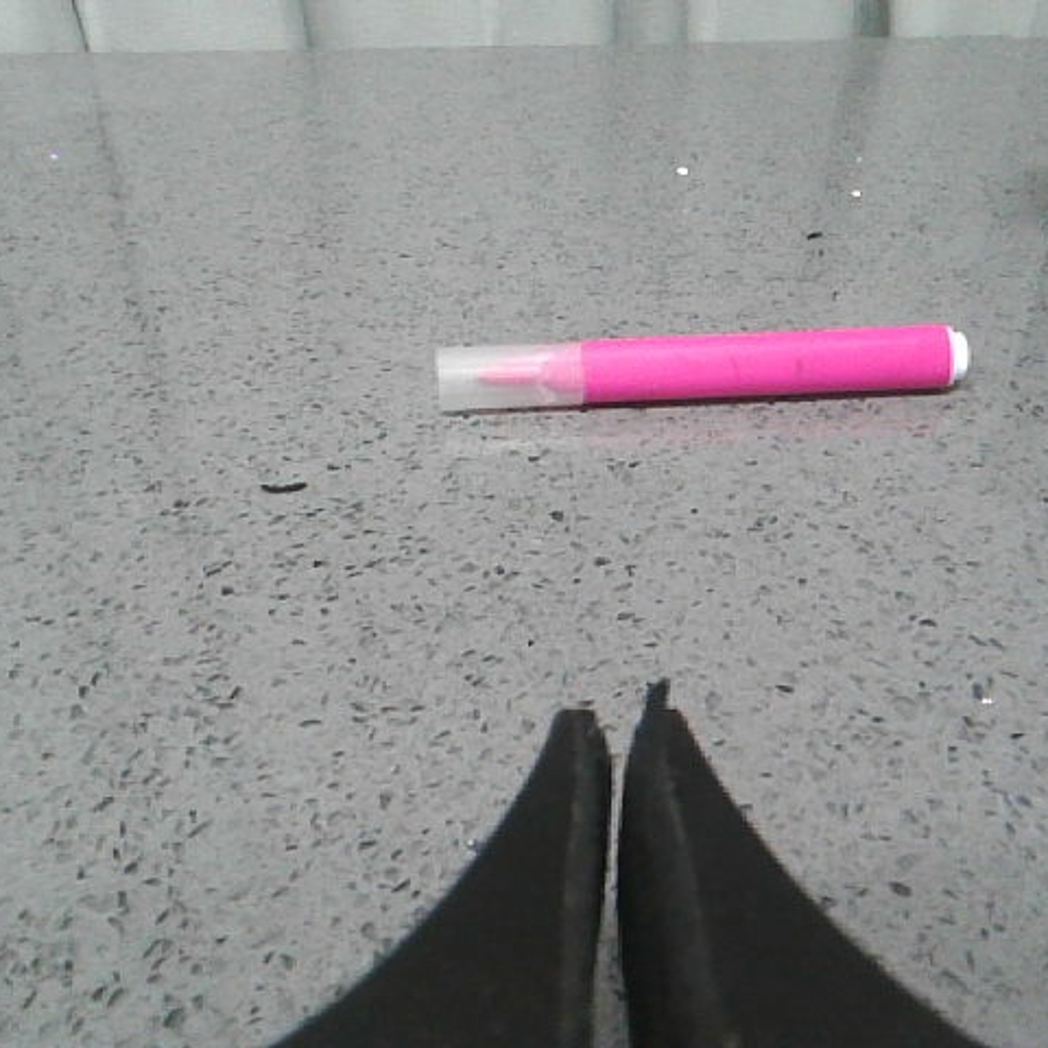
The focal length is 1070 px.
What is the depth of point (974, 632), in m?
0.199
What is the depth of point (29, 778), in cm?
17.1
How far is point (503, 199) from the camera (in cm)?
38.6
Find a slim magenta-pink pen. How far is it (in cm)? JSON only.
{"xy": [745, 365], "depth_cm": 26.3}
